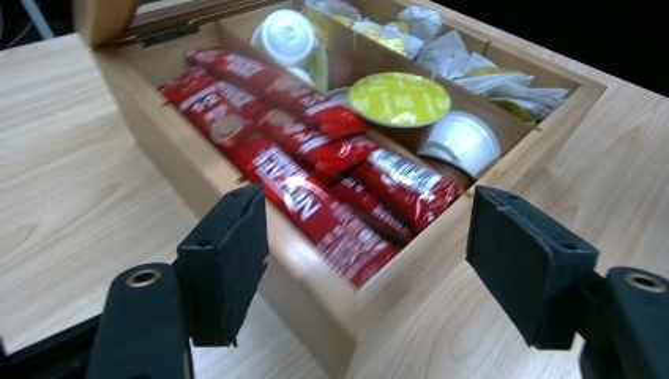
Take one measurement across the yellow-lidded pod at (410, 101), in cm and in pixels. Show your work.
True span ≈ 5.3 cm
Edge pixels: (349, 101), (450, 101)
Span in the image = 450 - 349 = 101 px
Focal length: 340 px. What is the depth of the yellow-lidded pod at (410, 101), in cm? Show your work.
Distance from the camera = focal length · true span / span in the image = 340 · 5.3 / 101 = 17.8 cm
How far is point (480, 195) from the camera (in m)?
0.09
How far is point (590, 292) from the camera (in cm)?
6.5
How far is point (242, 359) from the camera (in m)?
0.17
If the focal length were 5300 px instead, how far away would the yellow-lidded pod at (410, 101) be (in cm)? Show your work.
Distance from the camera = focal length · true span / span in the image = 5300 · 5.3 / 101 = 278.1 cm
